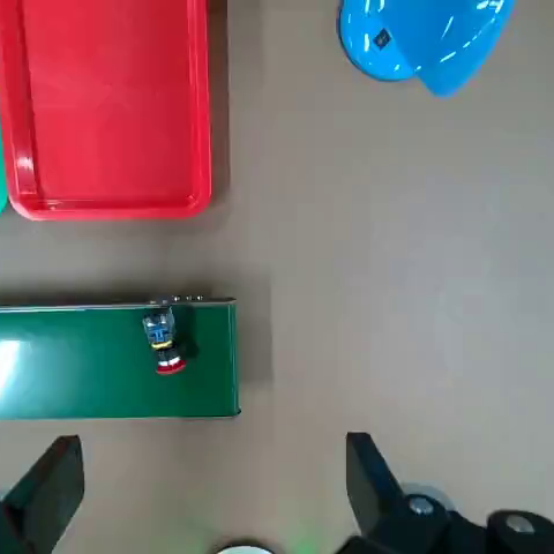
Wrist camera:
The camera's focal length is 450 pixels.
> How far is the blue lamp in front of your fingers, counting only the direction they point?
~14.9 cm
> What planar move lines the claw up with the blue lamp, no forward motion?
right 13.2 cm, up 19.0 cm
